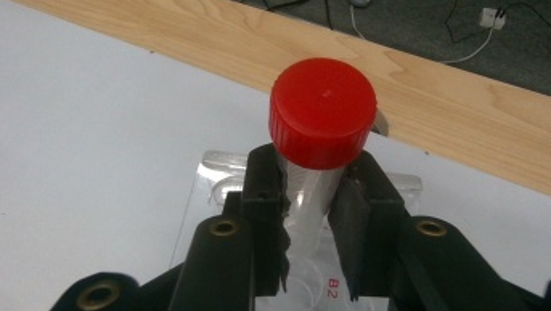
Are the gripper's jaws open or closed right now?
Closed around a tube
For this image, determine the depth of the red cap at <323, 113>.
Maybe 5.5 centimetres.
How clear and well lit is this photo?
It is evenly lit and clear enough to make out the main objects, though a little soft and grainy.
Which of these two is further from the camera: pixel <434, 202>, pixel <10, 4>?
I'd go with pixel <10, 4>.
How far from pixel <289, 58> is the red cap at <323, 113>?
I'd say 23.3 centimetres.
Between pixel <7, 111> and pixel <338, 29>, how far is it?
Best guess: 108.2 centimetres.
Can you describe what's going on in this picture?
A black gripper is holding a clear tube with a red screw cap over a white surface. Beneath the tube is a clear plastic piece marked with "B2" in red. A light wooden edge runs across the top, with a dark floor and some cables beyond it.
